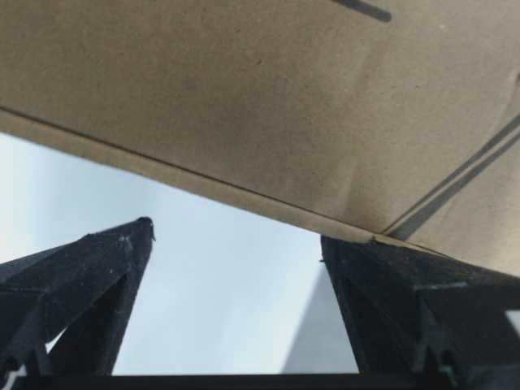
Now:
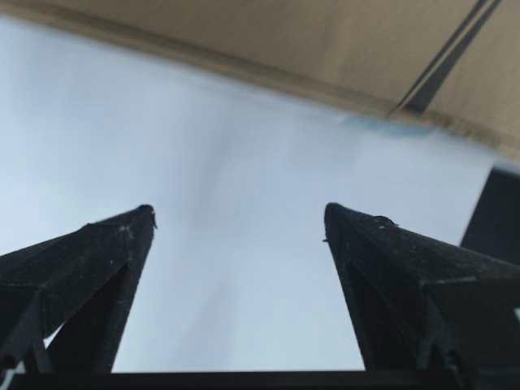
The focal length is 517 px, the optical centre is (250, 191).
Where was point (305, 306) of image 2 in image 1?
[194, 314]
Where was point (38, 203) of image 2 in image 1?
out of view
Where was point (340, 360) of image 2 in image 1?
[231, 358]
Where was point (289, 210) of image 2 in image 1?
[171, 230]
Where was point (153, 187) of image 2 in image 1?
[39, 213]
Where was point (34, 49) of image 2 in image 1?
out of view
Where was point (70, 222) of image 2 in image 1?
out of view
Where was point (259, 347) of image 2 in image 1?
[155, 350]
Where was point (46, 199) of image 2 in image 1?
out of view
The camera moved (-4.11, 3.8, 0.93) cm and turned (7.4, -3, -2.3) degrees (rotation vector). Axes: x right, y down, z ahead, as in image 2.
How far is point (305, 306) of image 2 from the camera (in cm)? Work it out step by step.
Same point in image 1: (194, 314)
Lens distortion: small
Corrected for the turn = (194, 314) rotated by (-7.4, 3, 2.3) degrees = (213, 385)
Shift in x = 213 - 305 = -92 px
Pixels from centre = 213 - 250 = -37 px
Depth = (focal length * move right - pixels from centre * move ahead) / shift = (517 * (-4.11) - (-37) * 0.93) / (-92) = (-2124.87 - (-34.41)) / (-92) = -2090.46 / (-92) = 22.7 cm
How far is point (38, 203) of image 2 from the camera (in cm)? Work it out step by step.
Same point in image 1: out of view, so can't triangulate
Depth: about 22.8 cm
